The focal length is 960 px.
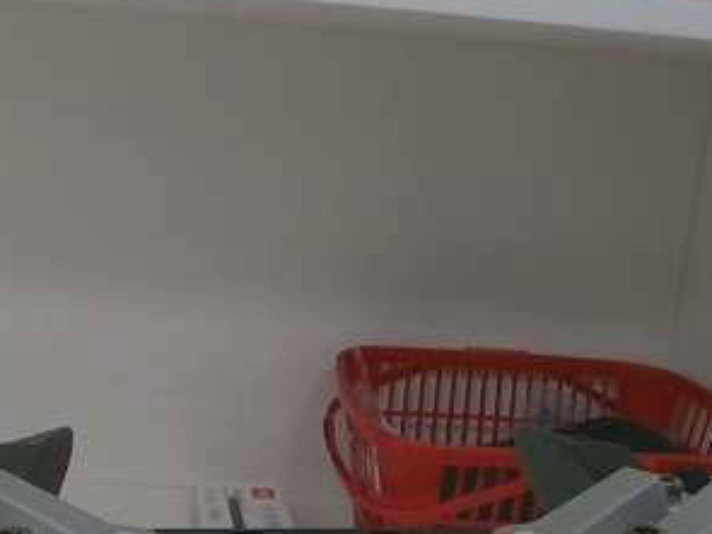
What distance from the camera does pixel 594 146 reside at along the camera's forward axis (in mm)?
676

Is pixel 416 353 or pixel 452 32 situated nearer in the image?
pixel 452 32

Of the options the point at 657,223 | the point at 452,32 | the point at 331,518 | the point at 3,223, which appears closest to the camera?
the point at 452,32

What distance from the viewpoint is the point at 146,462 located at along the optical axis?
0.665m

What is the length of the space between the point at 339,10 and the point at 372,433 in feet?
0.743

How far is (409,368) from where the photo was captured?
67.5cm

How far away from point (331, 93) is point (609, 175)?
0.204 meters

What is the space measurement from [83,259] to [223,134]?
0.127 meters

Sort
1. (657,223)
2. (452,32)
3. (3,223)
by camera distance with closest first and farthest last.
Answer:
(452,32) → (3,223) → (657,223)

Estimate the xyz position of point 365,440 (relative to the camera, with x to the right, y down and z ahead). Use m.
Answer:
(0.004, 0.096, 0.536)

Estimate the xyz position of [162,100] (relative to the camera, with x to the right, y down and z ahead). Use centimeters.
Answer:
(-12.7, -10.9, 61.3)

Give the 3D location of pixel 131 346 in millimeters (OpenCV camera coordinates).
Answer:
(-155, 55, 645)

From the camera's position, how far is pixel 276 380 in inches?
26.32

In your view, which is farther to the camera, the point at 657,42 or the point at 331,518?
the point at 331,518

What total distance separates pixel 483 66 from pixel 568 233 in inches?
5.21

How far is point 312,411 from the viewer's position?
0.679 metres

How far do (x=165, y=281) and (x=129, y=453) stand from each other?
126 mm

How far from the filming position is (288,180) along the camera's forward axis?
640 mm

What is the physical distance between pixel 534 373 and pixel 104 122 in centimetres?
34.6

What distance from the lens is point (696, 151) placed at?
691mm

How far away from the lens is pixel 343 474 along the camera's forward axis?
1.831 feet

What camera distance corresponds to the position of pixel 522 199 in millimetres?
674

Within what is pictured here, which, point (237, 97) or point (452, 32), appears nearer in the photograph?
point (452, 32)
